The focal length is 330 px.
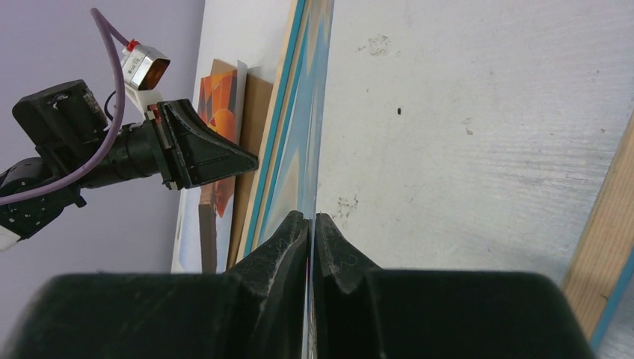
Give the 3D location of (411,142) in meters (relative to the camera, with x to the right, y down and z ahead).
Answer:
(0.071, -0.027, 0.237)

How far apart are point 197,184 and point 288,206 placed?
111mm

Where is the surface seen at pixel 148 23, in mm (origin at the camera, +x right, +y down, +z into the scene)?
(-368, -345, 712)

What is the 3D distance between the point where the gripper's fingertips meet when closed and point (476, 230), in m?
0.109

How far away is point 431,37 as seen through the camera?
0.231 metres

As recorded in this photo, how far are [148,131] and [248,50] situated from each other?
8.93 inches

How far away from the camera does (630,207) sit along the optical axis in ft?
0.456

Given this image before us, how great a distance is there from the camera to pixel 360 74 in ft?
0.945

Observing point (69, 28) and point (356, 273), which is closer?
point (356, 273)

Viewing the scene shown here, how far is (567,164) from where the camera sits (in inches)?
6.24

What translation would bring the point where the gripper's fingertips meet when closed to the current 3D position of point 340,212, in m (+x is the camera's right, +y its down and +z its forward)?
(0.027, 0.012, 0.146)

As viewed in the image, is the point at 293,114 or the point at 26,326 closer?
the point at 26,326

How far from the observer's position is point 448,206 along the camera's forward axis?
0.684 ft

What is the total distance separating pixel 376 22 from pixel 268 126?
0.561ft

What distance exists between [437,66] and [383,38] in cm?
6.7

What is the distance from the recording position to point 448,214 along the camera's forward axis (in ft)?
0.683

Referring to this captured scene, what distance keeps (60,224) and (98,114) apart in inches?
18.68

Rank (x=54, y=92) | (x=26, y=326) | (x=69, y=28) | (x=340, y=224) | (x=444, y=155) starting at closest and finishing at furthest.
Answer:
(x=26, y=326) < (x=444, y=155) < (x=340, y=224) < (x=54, y=92) < (x=69, y=28)

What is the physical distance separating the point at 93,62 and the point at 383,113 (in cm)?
68.4

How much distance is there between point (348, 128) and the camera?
0.975 ft

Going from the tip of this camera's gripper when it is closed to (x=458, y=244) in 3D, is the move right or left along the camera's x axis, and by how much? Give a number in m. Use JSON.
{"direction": "right", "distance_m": 0.092}

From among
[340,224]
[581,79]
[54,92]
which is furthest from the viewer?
[54,92]

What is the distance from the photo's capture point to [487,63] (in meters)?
0.196

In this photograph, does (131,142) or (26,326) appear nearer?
(26,326)

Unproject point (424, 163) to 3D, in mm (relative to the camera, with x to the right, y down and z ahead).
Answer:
(77, -11, 226)

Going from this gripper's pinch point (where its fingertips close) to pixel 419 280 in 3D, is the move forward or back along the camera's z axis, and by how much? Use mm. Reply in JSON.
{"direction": "back", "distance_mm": 116}

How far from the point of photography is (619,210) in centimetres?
14.2
